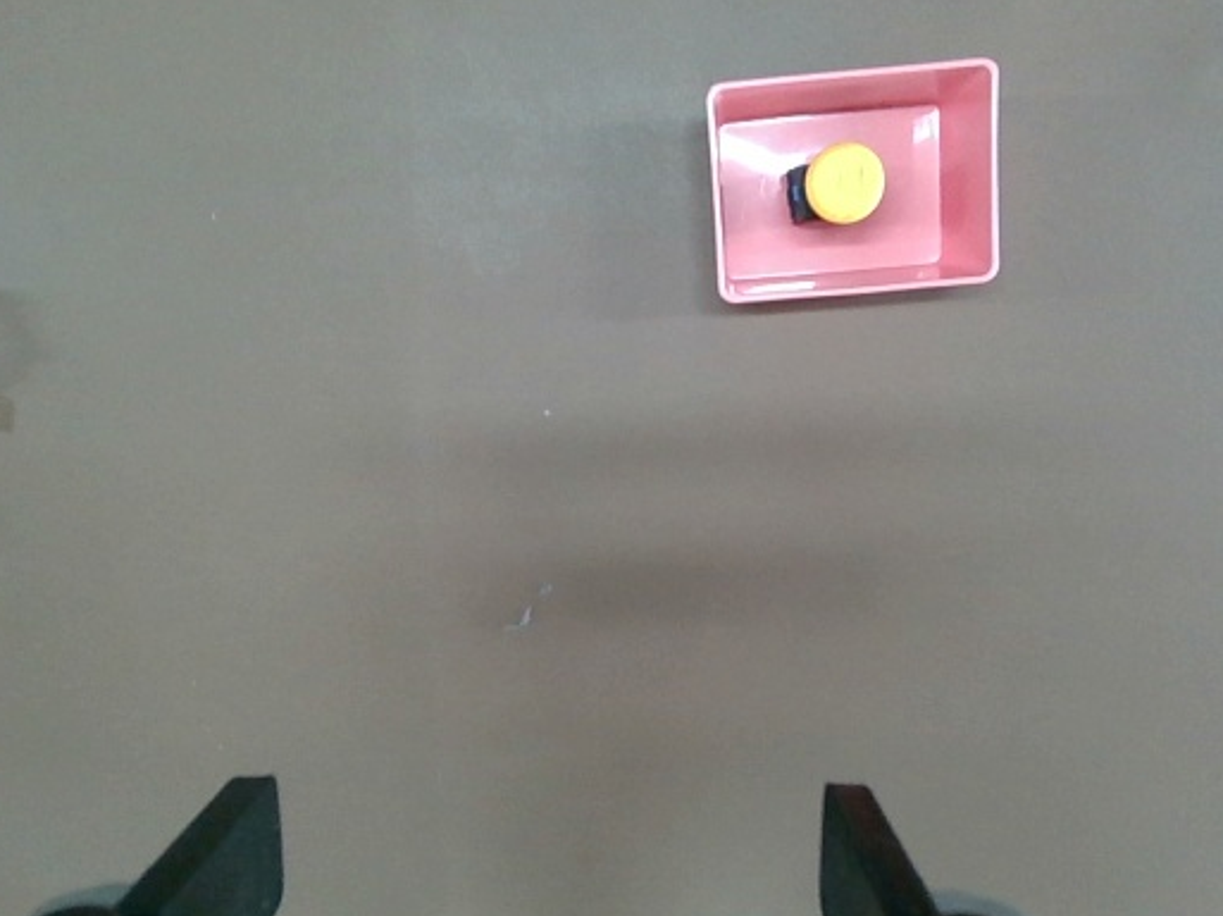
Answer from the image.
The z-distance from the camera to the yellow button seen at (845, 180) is 45.3 cm.
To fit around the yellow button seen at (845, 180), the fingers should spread 3.9 cm.
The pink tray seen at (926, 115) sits 52.3 cm from the camera.
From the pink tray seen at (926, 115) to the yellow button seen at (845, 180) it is 11.2 cm.
